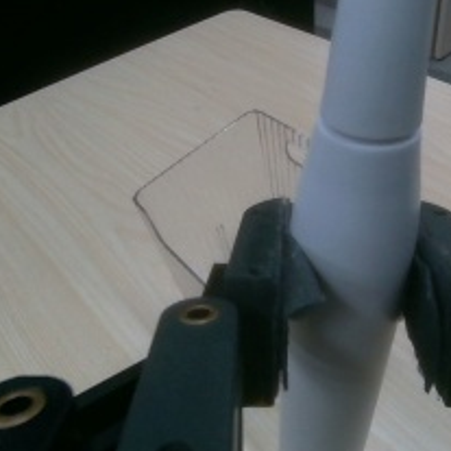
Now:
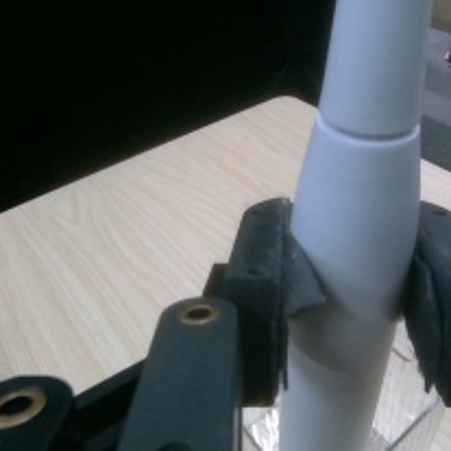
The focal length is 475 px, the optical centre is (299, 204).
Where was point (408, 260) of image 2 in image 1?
on the gripper
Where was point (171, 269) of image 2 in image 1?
[121, 170]
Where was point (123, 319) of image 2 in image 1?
[73, 217]
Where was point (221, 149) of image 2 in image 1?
[170, 60]
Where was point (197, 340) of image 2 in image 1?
on the gripper
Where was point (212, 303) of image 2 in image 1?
on the gripper
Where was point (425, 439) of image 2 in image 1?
hidden
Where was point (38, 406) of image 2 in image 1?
on the gripper
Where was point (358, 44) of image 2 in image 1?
moved
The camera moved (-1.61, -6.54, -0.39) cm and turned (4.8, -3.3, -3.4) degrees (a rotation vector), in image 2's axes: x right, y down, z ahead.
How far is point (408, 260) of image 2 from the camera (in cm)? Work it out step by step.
Same point in image 1: it moves with the camera, so can't triangulate
Depth: about 9.0 cm
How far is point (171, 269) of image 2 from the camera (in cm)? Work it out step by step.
Same point in image 1: (121, 170)
Lens distortion: small
Without the rotation = (121, 170) rotated by (-4.8, 3.3, 3.4) degrees = (153, 201)
Shift in y = 201 - 269 = -68 px
Pixels from centre = 201 - 204 = -3 px
Depth = (focal length * move down - pixels from centre * move ahead) / shift = (475 * (-6.54) - (-3) * (-0.39)) / (-68) = (-3106.5 - 1.17) / (-68) = -3107.67 / (-68) = 45.7 cm
